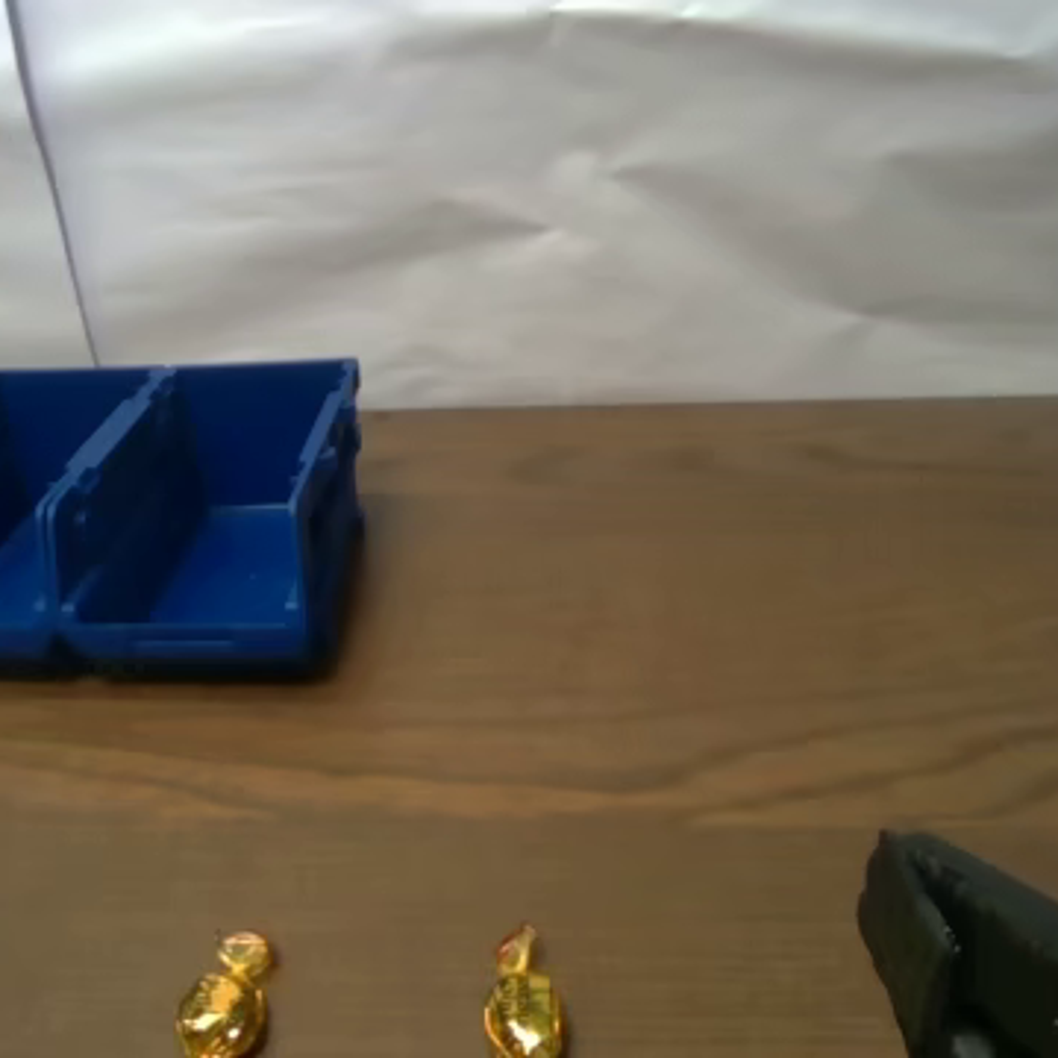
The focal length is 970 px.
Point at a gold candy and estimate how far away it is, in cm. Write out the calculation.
Pixel: (218, 1009)
Endpoints: (188, 991), (264, 999)
Size in pixels = √((264 - 188)² + (999 - 991)²) = 76 px
Real size ≈ 2.1 cm
Depth = focal length × real size / size in pixels = 970 × 2.1 / 76 = 26.8 cm
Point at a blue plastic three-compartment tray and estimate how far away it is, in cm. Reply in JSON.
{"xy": [180, 539], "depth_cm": 46.3}
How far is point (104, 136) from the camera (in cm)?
53.6
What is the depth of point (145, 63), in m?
0.515
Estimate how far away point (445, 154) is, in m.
0.523
